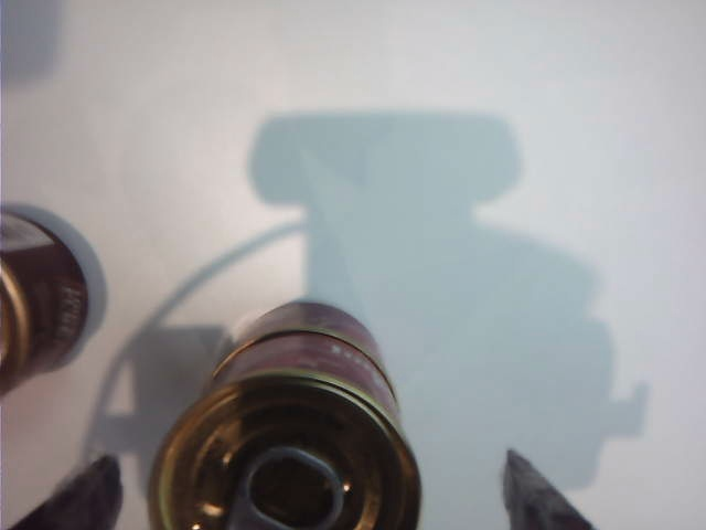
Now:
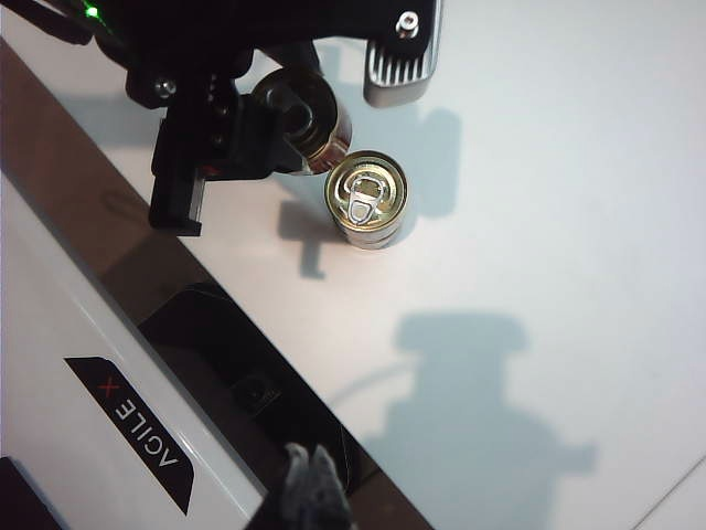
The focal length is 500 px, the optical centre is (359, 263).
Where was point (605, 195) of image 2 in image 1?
out of view
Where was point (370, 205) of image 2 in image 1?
out of view
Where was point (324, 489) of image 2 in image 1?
on the gripper
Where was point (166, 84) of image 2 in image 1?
out of view
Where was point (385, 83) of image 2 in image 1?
moved
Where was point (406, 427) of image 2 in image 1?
out of view
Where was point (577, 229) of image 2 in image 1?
out of view
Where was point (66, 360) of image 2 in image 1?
out of view
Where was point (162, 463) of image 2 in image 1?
out of view
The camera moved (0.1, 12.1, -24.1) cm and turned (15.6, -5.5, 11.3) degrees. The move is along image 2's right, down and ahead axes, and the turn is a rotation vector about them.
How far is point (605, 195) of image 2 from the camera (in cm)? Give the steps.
Match in image 1: out of view, so can't triangulate
Depth ≈ 38.6 cm
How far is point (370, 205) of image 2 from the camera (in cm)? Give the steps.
Match in image 1: out of view, so can't triangulate
Depth ≈ 32.3 cm
